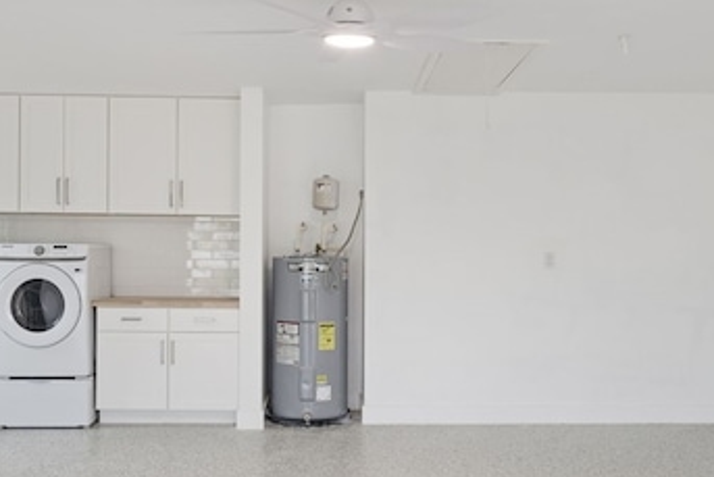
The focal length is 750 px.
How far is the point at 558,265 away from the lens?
17.5 ft

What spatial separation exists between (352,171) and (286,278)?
108 centimetres

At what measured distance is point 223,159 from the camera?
5.50 meters

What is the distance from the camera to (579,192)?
536 cm

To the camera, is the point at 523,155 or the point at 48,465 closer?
the point at 48,465

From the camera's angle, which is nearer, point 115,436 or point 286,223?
point 115,436

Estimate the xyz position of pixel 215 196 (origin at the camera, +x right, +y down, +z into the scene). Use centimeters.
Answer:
(-104, -30, 550)

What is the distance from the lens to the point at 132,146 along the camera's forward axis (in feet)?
18.0

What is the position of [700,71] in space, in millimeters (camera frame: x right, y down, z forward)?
(2121, -1027, 4676)

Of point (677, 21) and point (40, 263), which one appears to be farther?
point (40, 263)

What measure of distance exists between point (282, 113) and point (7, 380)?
2.74 metres

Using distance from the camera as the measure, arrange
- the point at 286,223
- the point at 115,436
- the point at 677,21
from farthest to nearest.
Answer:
the point at 286,223 > the point at 115,436 > the point at 677,21

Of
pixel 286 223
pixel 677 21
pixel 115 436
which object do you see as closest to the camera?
pixel 677 21

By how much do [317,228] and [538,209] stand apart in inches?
65.2

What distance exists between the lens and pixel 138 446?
463cm

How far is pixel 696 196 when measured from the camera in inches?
211

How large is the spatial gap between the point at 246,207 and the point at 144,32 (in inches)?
63.4

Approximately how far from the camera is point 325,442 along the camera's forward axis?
477 centimetres

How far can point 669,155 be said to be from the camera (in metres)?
5.36

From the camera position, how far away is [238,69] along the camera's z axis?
15.2 feet

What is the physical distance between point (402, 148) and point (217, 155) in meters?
1.36

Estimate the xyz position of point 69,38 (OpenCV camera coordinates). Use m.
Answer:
(-1.52, -1.05, 3.96)

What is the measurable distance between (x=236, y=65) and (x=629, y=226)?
2950 mm
